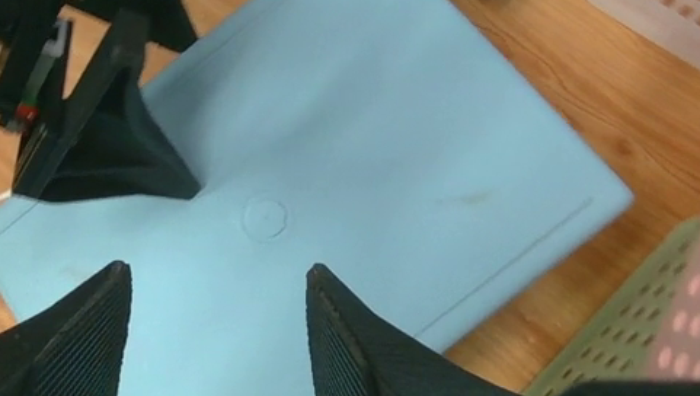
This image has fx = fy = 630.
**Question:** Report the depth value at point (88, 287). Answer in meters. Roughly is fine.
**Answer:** 0.12 meters

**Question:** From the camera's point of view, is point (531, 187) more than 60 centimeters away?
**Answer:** no

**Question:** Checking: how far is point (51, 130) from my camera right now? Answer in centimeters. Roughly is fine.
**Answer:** 21 centimeters

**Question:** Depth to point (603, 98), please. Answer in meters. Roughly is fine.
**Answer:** 0.39 meters

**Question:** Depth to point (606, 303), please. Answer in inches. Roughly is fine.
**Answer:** 15 inches

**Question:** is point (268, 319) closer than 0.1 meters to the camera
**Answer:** no

